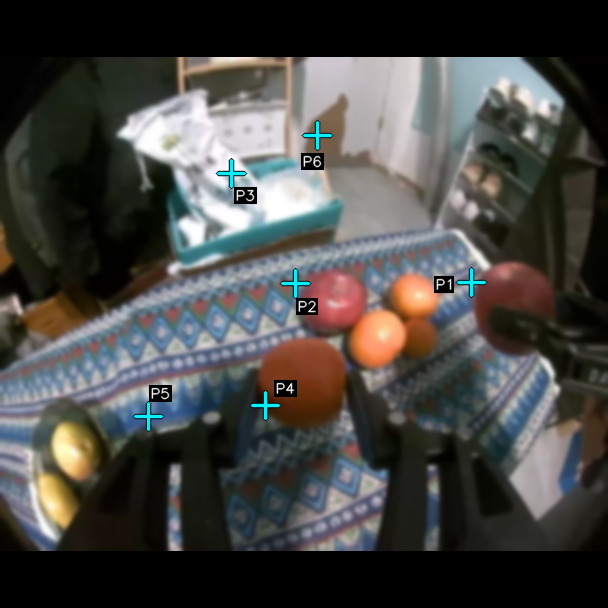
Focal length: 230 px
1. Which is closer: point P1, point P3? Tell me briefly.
The closer one is point P1.
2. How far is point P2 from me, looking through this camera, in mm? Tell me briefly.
289 millimeters or so.
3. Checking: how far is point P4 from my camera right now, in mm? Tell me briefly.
99 millimeters.
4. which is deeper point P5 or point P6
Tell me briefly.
point P6
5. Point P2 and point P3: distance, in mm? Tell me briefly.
It's about 359 millimeters.
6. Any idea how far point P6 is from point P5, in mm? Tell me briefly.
Around 1649 millimeters, point to point.
